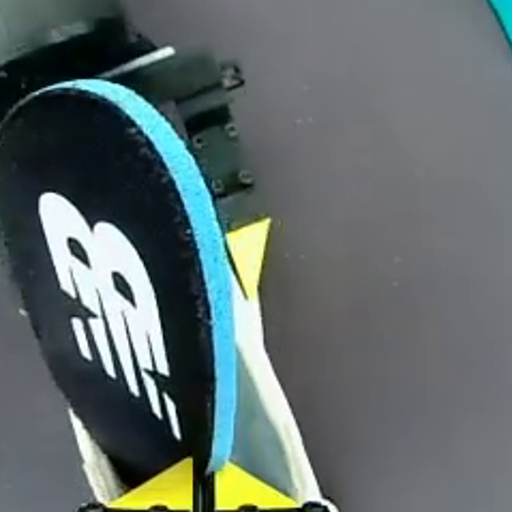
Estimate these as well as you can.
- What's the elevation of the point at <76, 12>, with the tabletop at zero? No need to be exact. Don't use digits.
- six inches
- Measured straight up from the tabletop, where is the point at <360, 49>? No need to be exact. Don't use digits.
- zero inches
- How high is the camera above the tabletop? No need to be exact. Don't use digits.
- nine inches
